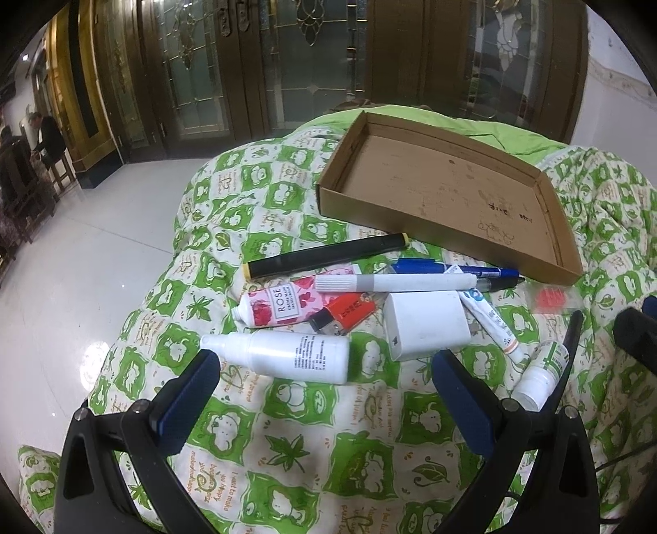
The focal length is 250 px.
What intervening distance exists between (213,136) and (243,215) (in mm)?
1485

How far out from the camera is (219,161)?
0.30 metres

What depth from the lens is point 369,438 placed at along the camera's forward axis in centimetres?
12.7

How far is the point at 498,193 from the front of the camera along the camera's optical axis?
0.27m

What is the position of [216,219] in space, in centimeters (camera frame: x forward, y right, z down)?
(26.2, -12.5, -6.6)

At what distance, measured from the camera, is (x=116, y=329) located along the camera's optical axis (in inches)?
27.48

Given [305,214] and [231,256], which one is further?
[305,214]

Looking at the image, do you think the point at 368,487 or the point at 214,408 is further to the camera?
the point at 214,408

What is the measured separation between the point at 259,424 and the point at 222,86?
5.055 feet

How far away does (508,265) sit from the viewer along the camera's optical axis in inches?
7.94

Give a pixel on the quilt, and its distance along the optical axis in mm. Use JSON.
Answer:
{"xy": [287, 443], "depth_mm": 124}

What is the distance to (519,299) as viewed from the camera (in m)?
0.19

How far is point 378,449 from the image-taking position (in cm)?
12.3

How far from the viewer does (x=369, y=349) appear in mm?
165

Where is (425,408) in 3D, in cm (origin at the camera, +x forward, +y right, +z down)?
(14.2, 6.5, 8.7)

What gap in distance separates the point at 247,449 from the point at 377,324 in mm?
123

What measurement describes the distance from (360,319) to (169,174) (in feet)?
5.78

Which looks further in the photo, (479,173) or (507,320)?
(479,173)
